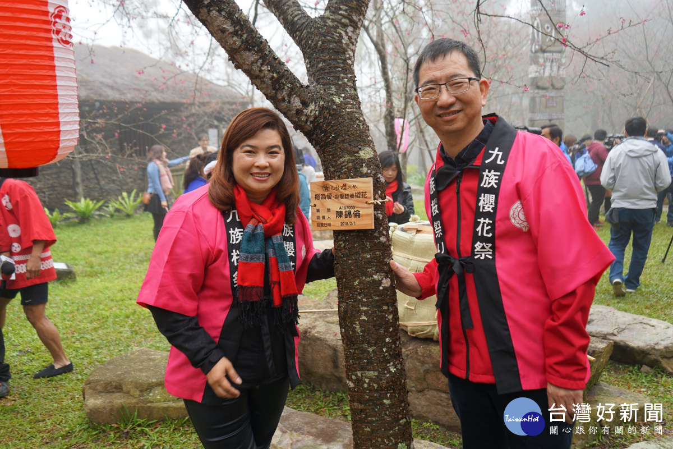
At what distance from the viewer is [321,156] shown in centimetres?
206

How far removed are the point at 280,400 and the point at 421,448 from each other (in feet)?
3.32

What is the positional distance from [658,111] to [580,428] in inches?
1047

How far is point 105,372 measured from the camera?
3574mm

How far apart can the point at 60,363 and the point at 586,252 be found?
181 inches

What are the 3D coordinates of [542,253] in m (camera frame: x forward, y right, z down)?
(1.54, 0.71, 0.10)

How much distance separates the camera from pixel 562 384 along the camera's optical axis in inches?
59.7

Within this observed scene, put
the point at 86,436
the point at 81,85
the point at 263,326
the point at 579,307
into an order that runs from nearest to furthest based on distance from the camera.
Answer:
1. the point at 579,307
2. the point at 263,326
3. the point at 86,436
4. the point at 81,85

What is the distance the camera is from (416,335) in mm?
3225

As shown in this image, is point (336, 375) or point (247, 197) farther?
point (336, 375)

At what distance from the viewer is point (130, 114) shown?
15828mm

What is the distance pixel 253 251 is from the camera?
72.1 inches

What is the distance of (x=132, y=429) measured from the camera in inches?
130

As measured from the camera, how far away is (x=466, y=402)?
6.03 feet

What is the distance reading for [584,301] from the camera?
1483mm

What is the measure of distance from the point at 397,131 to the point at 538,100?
15.4 ft

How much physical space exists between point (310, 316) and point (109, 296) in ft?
13.7

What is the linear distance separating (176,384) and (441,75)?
1624mm

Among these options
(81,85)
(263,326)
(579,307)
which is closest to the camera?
(579,307)

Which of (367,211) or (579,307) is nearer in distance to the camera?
(579,307)

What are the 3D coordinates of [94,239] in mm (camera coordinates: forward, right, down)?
(11195, -6038, 385)

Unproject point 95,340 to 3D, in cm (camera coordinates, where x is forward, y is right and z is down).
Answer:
(516, -277, 133)

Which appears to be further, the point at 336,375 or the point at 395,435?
the point at 336,375
